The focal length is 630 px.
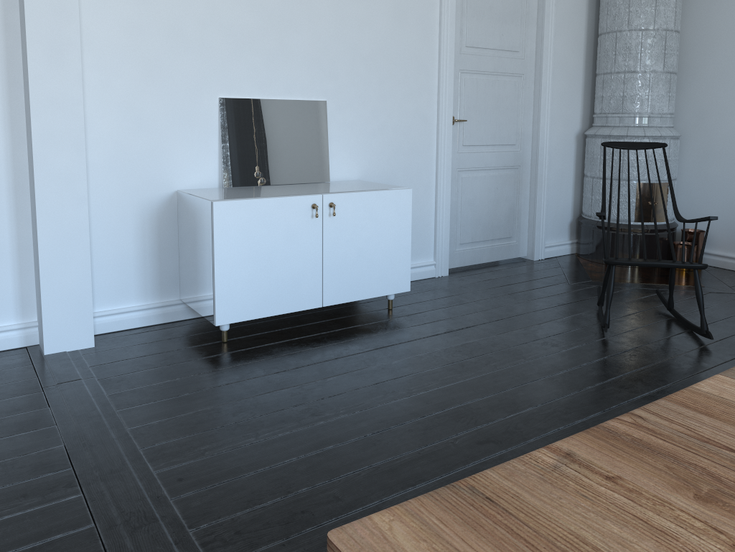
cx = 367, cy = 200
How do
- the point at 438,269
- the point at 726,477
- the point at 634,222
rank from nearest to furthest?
the point at 726,477 → the point at 438,269 → the point at 634,222

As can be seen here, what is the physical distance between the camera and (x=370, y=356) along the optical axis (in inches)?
120

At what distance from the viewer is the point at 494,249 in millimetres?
4988

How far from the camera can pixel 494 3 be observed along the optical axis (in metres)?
4.70

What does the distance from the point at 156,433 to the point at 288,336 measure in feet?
3.60

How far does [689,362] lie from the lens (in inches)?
118

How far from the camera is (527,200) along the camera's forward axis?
5.14 metres

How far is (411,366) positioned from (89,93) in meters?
2.07

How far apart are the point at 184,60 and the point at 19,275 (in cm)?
137

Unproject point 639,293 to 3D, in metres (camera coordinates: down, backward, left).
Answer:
(0.62, -4.19, -1.80)

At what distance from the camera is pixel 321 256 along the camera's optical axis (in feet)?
11.1

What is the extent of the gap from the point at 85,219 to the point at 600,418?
8.01 feet

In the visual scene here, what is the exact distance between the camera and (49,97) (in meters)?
2.89

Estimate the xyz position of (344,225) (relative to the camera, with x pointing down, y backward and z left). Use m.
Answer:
(0.13, -3.44, 0.13)

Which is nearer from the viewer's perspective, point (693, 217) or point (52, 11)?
point (52, 11)

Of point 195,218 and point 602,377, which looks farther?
point 195,218

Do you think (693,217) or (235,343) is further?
(693,217)

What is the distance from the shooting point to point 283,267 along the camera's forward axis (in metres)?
3.26

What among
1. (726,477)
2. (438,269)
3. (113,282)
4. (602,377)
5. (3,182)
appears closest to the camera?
(726,477)

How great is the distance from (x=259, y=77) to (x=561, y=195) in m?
2.86

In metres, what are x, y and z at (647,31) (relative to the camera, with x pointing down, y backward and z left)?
(-1.28, -4.78, -2.12)

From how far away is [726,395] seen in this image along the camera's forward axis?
0.97m

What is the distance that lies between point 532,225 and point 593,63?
58.4 inches
